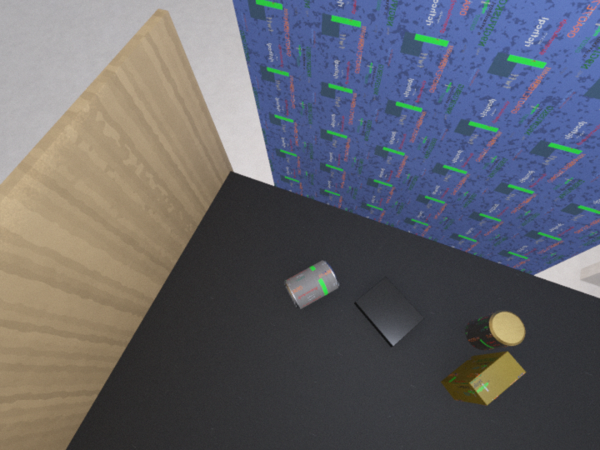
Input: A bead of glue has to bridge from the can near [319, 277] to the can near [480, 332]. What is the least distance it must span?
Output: Approx. 12 inches.
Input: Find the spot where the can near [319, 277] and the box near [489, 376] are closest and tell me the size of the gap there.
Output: Approx. 11 inches.
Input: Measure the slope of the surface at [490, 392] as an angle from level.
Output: Approx. 0°.
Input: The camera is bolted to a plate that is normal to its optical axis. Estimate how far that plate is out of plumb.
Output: Approx. 65°.
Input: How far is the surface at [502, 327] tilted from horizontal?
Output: Approx. 0°.
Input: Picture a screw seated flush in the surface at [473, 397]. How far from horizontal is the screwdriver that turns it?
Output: Approx. 0°.
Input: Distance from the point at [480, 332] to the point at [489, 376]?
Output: Approx. 5 inches.
